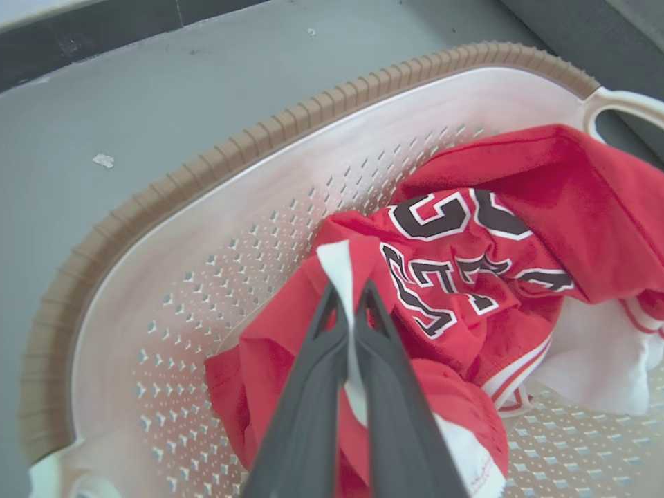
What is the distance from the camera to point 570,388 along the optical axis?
185 millimetres

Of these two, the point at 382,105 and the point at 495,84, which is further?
the point at 495,84

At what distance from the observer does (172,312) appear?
0.16 m

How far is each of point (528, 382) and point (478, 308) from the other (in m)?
0.08

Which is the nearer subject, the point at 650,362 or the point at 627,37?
the point at 650,362

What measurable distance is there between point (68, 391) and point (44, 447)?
0.052ft

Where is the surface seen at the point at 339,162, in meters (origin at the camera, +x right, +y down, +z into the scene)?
(0.004, -0.043, 0.169)

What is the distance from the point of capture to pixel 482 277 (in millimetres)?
188

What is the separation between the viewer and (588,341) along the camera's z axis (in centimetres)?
18.2

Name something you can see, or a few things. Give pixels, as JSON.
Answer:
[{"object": "white trim band", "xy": [337, 266]}]

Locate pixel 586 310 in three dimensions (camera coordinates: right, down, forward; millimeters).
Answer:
(146, 35, 183)

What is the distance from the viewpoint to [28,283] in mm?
232

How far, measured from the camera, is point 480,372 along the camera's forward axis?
19.5cm

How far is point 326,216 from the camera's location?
20.7 cm

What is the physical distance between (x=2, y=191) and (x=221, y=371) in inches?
8.52

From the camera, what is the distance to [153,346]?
14.7 centimetres

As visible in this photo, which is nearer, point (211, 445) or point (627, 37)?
point (211, 445)

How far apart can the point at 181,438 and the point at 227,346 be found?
0.244 feet
